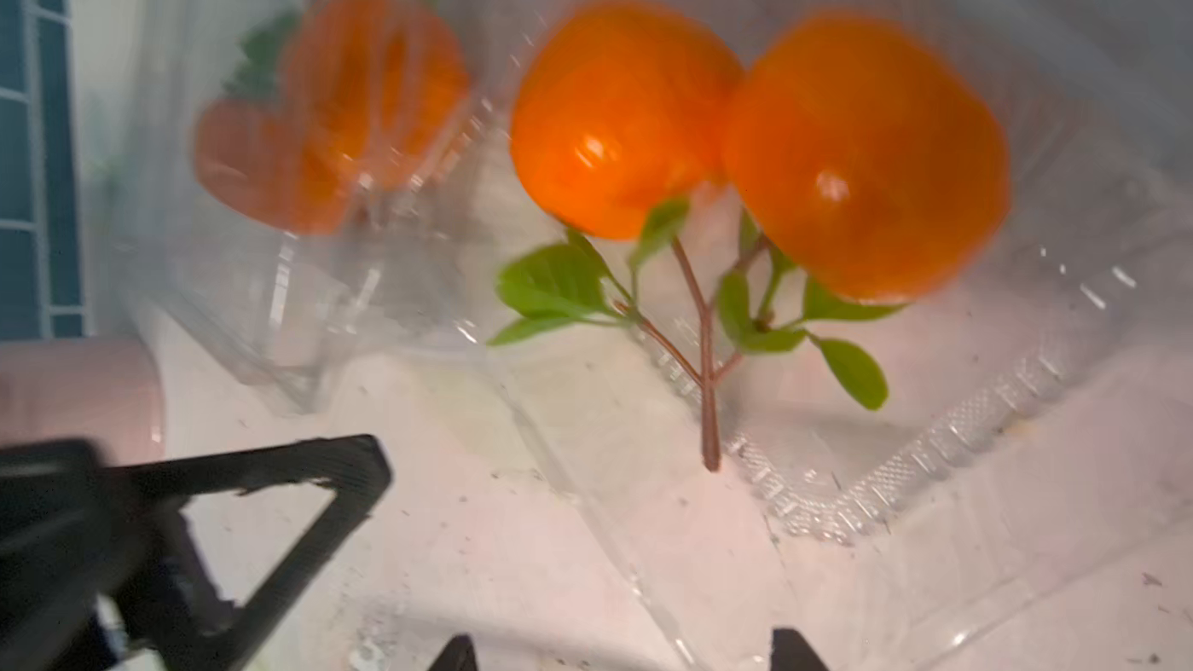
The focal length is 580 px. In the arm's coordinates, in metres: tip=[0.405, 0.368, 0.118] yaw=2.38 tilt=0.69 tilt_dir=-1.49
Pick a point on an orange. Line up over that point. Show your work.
Orange: at (866, 159)
Spot straight below the gripper: (782, 492)
Gap right in the image ≈ 0.030 m
Gap up in the image ≈ 0.081 m
Image right, in the arm's axes = (cos(yaw), sin(yaw)) = (cos(2.38), sin(2.38)) = (-0.724, 0.690)
Image up, in the arm's axes = (-sin(yaw), cos(yaw)) = (-0.690, -0.724)
Move = gap right × image right + gap up × image up = 0.030 × (-0.724, 0.690) + 0.081 × (-0.690, -0.724) = (-0.078, -0.038) m
New position = tip + move = (0.405, 0.368) + (-0.078, -0.038) = (0.327, 0.330) m
Distance to move = √((-0.078)² + (-0.038)²) = 0.087 m
Lined up before the move (within 0.02 m)? 0.087 ≥ 0.02, so no
